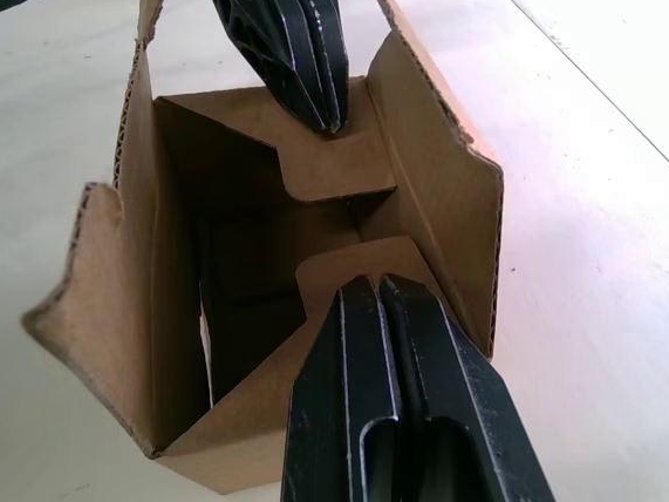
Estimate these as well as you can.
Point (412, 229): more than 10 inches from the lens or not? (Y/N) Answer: N
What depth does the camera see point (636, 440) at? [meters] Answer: 0.138 meters
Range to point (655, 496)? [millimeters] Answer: 131 millimeters
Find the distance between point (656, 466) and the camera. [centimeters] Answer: 13.4 centimeters
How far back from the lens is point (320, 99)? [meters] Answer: 0.122 meters
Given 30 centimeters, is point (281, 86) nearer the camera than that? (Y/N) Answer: Y
